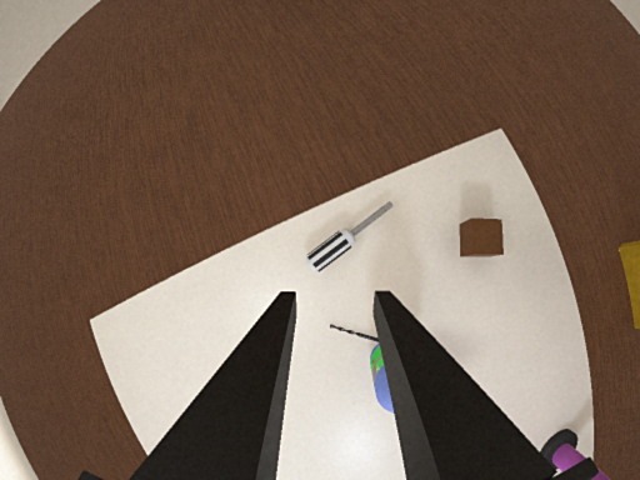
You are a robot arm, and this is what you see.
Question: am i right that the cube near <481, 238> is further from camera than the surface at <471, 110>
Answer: no

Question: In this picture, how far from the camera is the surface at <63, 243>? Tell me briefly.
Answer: 139.5 centimetres from the camera.

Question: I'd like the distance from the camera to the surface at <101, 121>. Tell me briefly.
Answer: Around 147.7 centimetres.

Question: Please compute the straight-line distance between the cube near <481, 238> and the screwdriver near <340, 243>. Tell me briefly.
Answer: The distance is about 18.3 centimetres.

